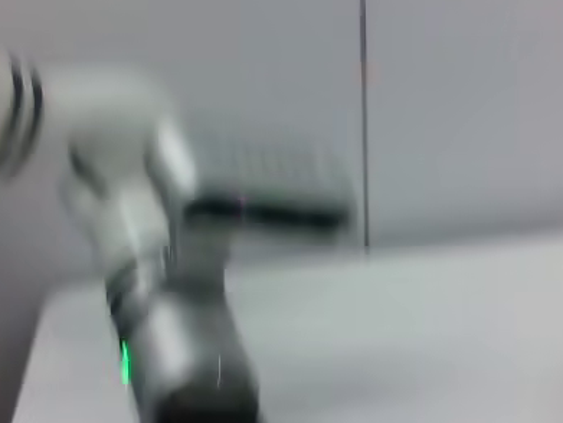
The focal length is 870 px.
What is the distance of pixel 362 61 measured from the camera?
28.97 inches

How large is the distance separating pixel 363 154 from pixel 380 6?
0.13m

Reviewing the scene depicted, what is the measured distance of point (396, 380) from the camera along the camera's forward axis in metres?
0.64

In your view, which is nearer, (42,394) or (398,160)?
(42,394)

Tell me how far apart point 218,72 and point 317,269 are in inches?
7.58

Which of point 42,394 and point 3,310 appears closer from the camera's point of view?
point 42,394

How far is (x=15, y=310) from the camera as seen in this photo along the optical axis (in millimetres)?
816

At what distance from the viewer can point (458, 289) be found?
728mm

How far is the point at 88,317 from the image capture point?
737 mm

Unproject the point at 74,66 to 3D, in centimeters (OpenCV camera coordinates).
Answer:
(-17.0, -11.9, 71.3)

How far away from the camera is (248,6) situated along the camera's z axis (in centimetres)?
70.1

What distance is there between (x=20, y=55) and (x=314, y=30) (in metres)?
0.24

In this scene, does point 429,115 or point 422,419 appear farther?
point 429,115

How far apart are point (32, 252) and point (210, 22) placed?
27.0 centimetres

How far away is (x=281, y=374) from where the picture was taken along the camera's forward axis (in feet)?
2.13

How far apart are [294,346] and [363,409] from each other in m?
0.09

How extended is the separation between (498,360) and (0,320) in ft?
1.51

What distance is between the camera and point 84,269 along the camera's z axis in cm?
79.3

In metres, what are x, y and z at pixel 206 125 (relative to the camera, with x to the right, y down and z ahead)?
(-0.064, -0.074, 0.747)

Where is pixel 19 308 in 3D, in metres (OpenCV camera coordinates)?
(-0.248, 0.092, 0.816)

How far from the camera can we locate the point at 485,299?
713 millimetres
